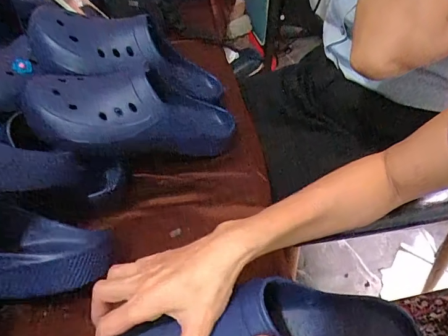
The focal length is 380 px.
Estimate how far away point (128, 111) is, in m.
0.49
